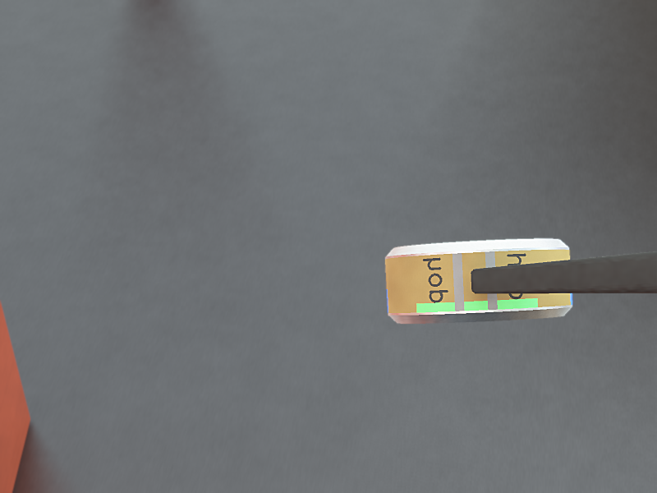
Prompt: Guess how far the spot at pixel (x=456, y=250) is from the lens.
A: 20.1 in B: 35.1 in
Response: A

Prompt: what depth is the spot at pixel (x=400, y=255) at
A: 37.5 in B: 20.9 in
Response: B

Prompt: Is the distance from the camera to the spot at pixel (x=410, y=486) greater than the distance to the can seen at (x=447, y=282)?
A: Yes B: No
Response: A

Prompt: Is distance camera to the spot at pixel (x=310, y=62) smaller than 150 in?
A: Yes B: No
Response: A

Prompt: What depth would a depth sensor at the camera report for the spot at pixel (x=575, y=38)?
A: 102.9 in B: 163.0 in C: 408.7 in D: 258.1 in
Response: A

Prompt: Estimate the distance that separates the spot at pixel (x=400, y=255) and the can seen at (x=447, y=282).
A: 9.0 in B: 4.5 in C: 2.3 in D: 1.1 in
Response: D

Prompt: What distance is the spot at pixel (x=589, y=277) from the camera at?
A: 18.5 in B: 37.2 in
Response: A

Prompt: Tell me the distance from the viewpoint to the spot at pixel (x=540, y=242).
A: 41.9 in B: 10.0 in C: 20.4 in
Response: C

